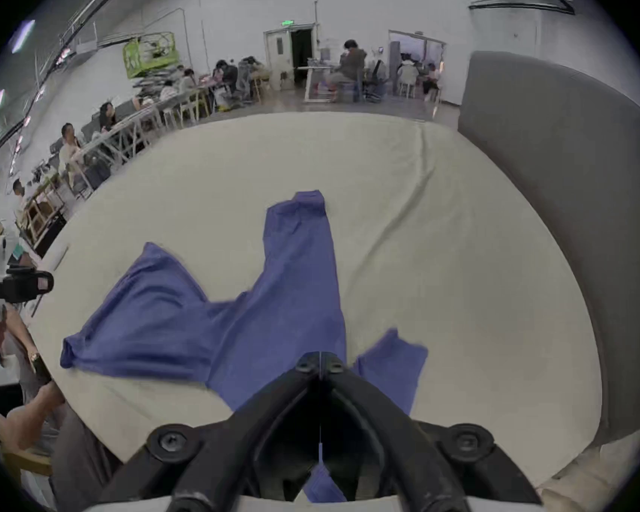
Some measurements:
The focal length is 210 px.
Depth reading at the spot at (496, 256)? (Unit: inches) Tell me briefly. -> 12.9 inches.
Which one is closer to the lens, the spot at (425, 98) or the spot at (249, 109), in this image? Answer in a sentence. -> It looks like the spot at (249, 109) is nearer.
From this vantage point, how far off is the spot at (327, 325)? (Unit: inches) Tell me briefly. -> Roughly 10.4 inches.
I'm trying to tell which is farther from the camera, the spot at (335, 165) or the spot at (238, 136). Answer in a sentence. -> The spot at (238, 136) sits farther back.
